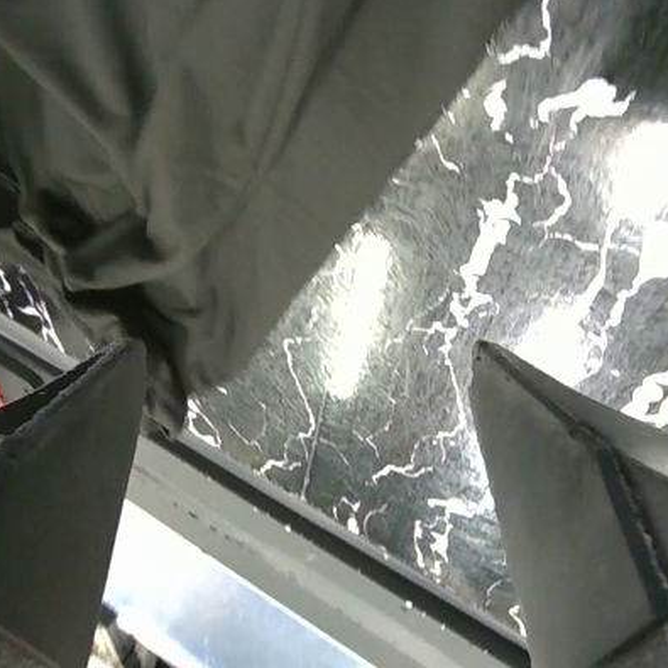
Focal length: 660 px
Input: Horizontally speaking, is the shirt seen at (239, 78) right of the tool tip? Answer in JSON.
Output: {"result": false}
